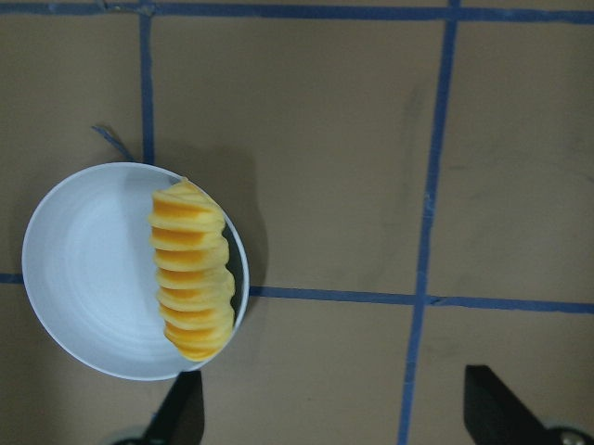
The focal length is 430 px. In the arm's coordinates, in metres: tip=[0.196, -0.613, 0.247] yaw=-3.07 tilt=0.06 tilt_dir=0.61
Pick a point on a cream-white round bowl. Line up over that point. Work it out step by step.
Cream-white round bowl: pixel (91, 286)
Going straight down, the gripper lands at: (325, 248)
Error right in the picture: about -0.224 m
Error up in the picture: about -0.036 m
Picture right, in the arm's axes = (cos(yaw), sin(yaw)) = (cos(-3.07), sin(-3.07)) = (-0.997, -0.072)
Picture up, in the arm's axes = (-sin(yaw), cos(yaw)) = (0.072, -0.997)
Move = error right * picture right + error up * picture up = -0.224 * (-0.997, -0.072) + (-0.036) * (0.072, -0.997) = (0.221, 0.052) m
Target = tip + move = (0.196, -0.613) + (0.221, 0.052) = (0.417, -0.561) m
Length of the move = sqrt(0.221^2 + 0.052^2) = 0.227 m
Lined up before moving (within 0.02 m)? 0.227 >= 0.02, so no
